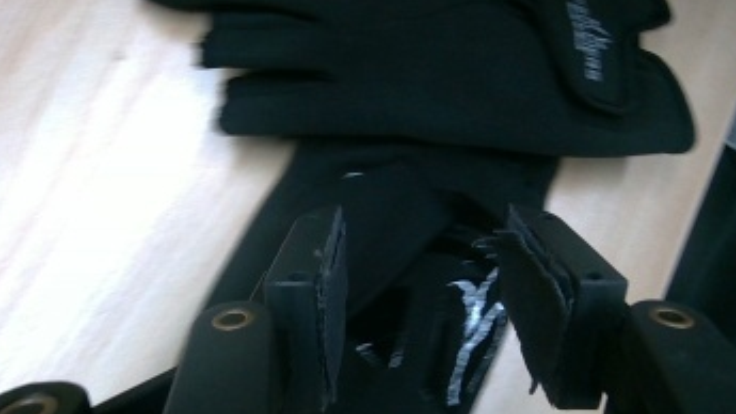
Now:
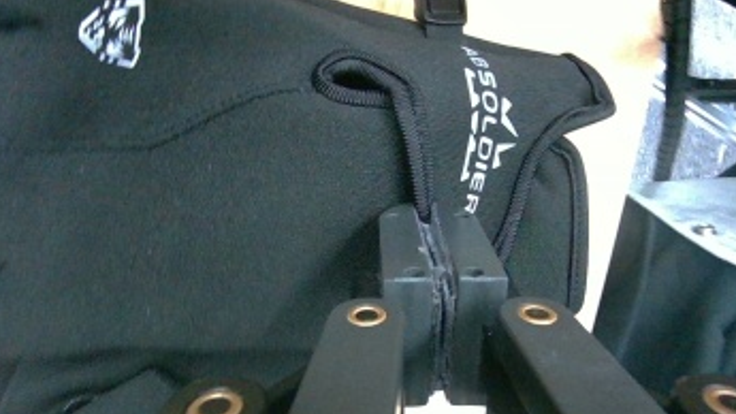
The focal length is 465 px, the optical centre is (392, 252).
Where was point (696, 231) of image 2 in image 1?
out of view
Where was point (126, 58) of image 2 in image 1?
out of view
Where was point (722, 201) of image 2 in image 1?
out of view
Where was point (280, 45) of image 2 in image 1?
out of view
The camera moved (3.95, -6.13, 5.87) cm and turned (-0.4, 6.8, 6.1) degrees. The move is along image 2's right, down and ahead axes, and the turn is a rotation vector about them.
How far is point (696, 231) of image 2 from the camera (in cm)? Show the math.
In image 1: out of view, so can't triangulate
Estimated depth ≈ 23.4 cm
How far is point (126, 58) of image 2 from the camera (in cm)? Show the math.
In image 1: out of view, so can't triangulate
Estimated depth ≈ 10.6 cm
